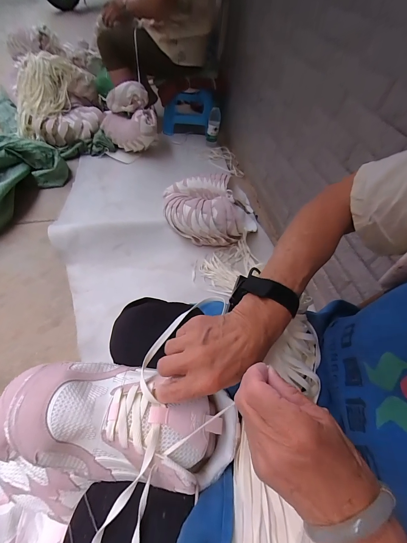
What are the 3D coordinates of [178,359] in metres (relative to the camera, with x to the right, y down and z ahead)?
(-0.025, 0.088, 0.254)

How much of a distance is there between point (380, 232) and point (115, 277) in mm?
815

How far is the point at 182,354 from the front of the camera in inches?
10.07

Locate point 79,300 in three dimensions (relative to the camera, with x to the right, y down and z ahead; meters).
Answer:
(-0.413, 0.098, 0.850)

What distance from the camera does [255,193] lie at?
51.49 inches

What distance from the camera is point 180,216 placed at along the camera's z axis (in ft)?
3.14

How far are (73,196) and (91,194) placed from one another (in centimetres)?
8.2

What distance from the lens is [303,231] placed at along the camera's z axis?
1.016ft

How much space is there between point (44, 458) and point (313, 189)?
34.60 inches

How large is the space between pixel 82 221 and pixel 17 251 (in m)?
0.30

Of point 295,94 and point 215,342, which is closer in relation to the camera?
point 215,342

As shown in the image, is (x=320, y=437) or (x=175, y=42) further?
(x=175, y=42)

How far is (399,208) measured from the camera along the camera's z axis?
0.25m

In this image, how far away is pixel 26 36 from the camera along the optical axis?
1.69m

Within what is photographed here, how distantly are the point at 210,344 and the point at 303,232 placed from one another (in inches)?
6.91

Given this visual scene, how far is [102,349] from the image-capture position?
74.7 cm

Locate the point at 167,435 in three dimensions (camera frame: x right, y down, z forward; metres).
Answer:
(-0.037, 0.167, 0.261)

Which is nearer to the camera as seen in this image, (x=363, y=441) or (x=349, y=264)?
(x=363, y=441)

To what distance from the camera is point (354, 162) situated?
2.214 ft

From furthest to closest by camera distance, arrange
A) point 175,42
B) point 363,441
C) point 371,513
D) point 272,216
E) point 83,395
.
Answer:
point 175,42
point 272,216
point 83,395
point 363,441
point 371,513

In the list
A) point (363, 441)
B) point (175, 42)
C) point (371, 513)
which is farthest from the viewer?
point (175, 42)

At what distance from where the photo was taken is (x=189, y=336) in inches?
10.21

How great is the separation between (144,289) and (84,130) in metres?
1.14
